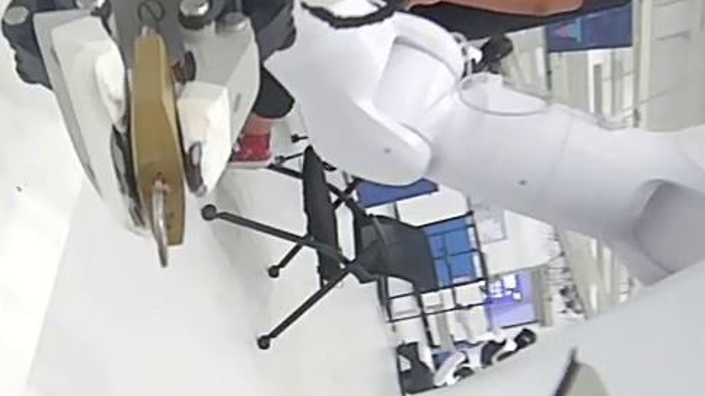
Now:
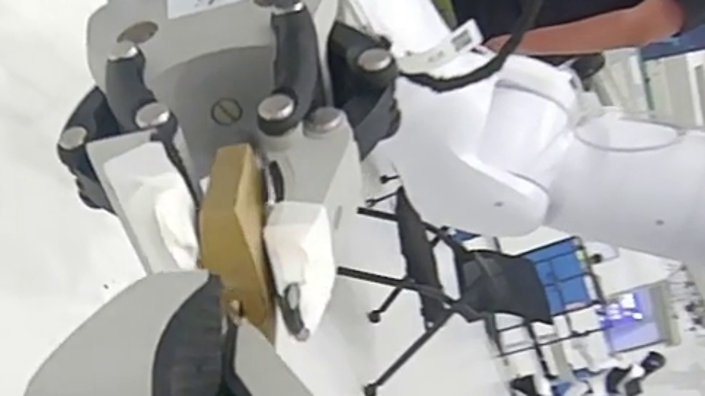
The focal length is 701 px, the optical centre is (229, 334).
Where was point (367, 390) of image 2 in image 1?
[261, 342]
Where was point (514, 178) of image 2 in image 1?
[403, 128]
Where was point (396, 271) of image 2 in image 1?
[298, 228]
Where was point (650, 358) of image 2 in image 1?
[523, 335]
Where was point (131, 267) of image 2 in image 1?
[44, 174]
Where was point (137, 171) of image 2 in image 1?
[80, 36]
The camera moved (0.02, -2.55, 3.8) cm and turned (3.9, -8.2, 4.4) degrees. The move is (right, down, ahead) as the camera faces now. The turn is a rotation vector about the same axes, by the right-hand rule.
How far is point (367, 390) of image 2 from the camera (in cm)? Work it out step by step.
In image 1: (261, 342)
Lens distortion: small
With the camera's turn undone = (261, 342) rotated by (-3.9, 8.2, -4.4) degrees = (365, 384)
Disparity in y = 384 - 390 = -6 px, too small to triangulate
Estimated depth ≈ 284.6 cm
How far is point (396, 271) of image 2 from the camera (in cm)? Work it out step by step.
In image 1: (298, 228)
Lens distortion: small
With the camera's turn undone = (298, 228) rotated by (-3.9, 8.2, -4.4) degrees = (394, 266)
Disparity in y = 266 - 271 = -5 px, too small to triangulate
Estimated depth ≈ 362.4 cm
